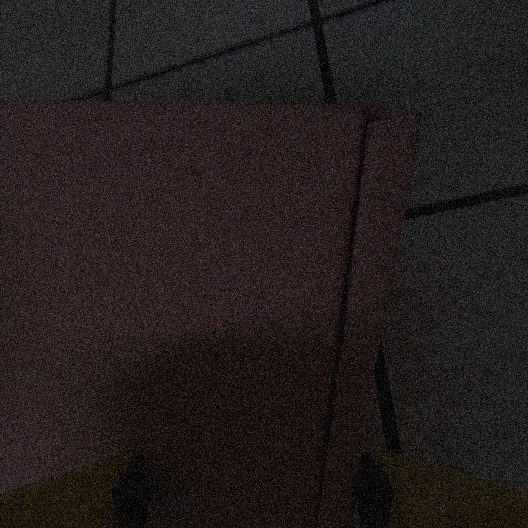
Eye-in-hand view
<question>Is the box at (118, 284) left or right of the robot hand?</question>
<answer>left</answer>
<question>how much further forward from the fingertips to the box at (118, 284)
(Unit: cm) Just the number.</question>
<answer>2.1</answer>
